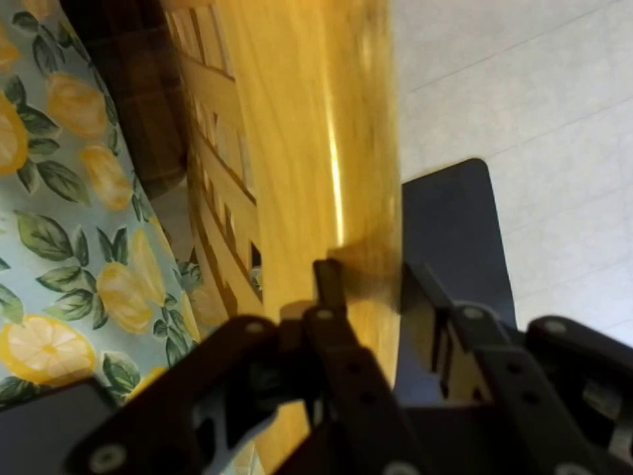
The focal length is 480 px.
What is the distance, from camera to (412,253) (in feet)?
4.298

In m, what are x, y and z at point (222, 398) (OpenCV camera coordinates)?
(-0.020, 0.034, 0.102)

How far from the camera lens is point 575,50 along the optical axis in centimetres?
110.9

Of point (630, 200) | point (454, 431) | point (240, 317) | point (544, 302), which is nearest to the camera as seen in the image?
point (454, 431)

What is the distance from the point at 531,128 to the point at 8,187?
3.711 ft

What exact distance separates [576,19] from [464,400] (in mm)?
1207

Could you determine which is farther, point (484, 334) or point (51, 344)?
point (51, 344)

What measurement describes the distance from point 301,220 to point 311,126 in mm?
33

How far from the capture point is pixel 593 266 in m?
1.392

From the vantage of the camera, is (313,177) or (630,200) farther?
(630,200)

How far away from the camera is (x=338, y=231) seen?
0.503 ft

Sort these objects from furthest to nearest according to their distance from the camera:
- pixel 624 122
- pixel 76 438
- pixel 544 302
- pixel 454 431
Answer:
pixel 544 302 → pixel 624 122 → pixel 76 438 → pixel 454 431

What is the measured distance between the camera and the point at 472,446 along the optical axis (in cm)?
8.9

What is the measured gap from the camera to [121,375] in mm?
425

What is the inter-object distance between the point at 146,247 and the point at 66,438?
0.203 m

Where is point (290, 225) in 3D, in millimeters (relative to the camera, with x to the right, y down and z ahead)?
(-9, -4, 167)

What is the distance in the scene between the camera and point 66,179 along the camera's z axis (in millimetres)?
425

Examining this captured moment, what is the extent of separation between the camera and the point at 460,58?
3.546 ft

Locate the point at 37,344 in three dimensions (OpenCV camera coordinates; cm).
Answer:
(-23.7, 9.0, 39.6)

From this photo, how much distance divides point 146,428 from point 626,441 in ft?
0.335

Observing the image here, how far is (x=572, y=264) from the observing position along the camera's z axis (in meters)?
1.380

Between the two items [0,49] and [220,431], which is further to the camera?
[0,49]

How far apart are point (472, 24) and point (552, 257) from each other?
0.670m
